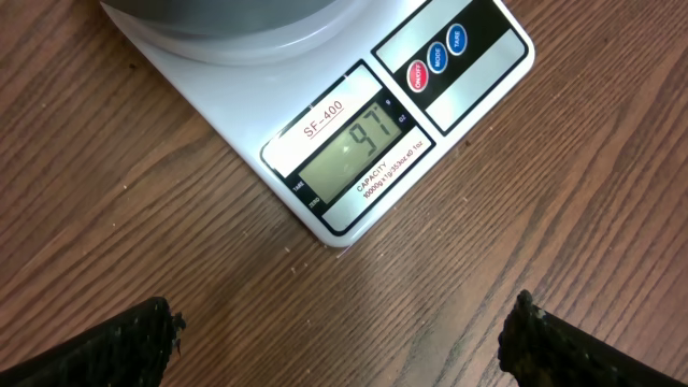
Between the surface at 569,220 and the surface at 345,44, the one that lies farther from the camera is the surface at 569,220.
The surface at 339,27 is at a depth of 6 inches.
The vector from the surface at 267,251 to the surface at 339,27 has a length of 4 inches.
